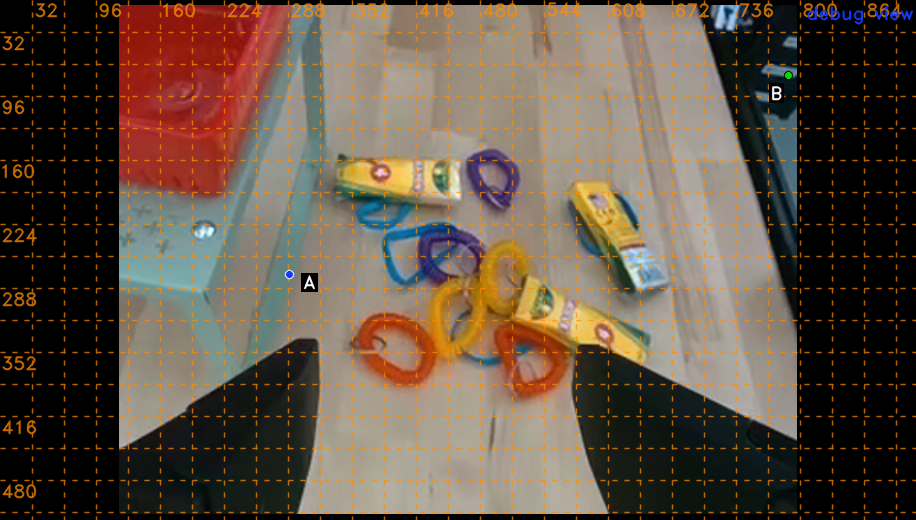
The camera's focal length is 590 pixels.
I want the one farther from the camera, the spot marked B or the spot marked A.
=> The spot marked B
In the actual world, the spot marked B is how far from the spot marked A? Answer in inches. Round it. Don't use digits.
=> Twenty-nine inches
